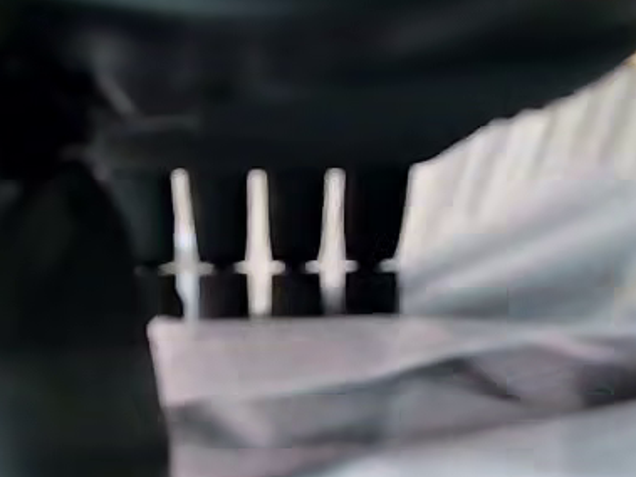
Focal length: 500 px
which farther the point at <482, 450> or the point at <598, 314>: point at <598, 314>
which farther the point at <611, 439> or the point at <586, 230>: point at <586, 230>
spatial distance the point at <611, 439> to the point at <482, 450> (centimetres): 2.9
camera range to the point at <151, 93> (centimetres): 6.2
